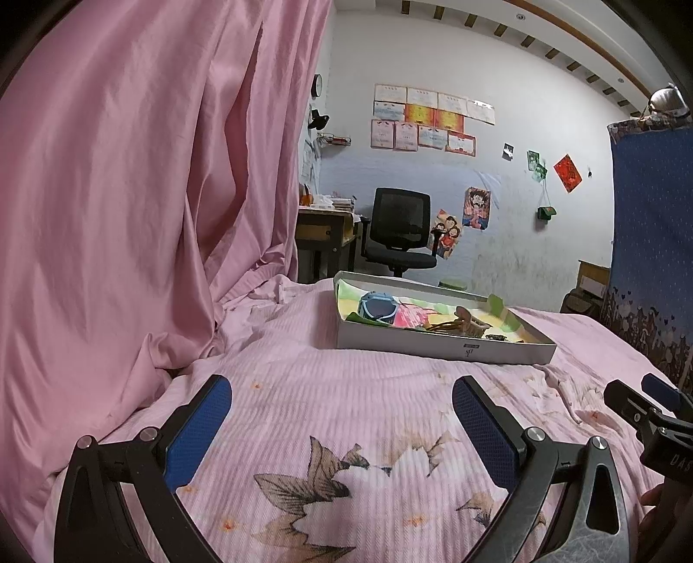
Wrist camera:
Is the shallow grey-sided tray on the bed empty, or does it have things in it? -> The tray has several things in it.
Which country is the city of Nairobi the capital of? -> Kenya
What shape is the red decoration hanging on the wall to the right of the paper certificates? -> A diamond
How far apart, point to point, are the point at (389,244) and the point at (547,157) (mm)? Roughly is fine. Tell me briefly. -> About 1951 millimetres apart.
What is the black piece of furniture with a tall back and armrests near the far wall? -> It is an office chair.
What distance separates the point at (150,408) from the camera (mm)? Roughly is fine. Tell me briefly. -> Looks like 246 millimetres.
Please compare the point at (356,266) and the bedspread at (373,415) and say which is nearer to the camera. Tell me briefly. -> Going with the bedspread at (373,415).
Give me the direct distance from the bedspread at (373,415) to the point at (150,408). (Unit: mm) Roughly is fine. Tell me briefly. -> Approximately 273 millimetres.
